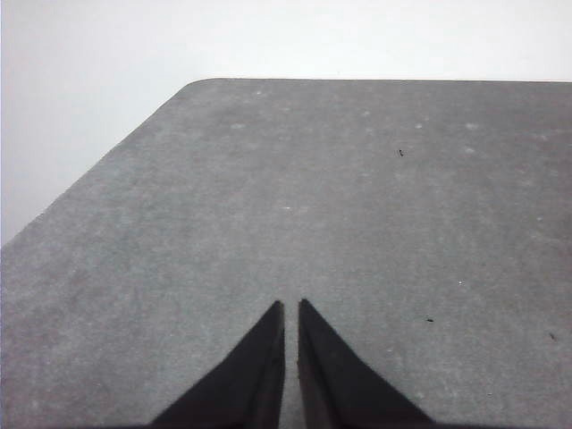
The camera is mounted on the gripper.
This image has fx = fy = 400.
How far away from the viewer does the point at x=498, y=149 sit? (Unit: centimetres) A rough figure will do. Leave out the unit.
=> 46
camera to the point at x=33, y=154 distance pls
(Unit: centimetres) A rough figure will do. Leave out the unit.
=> 82
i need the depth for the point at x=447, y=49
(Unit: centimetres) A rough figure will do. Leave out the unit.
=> 65
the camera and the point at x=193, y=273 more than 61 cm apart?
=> no
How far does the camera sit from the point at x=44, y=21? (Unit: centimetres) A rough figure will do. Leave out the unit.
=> 68
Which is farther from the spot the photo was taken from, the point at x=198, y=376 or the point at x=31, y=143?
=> point at x=31, y=143
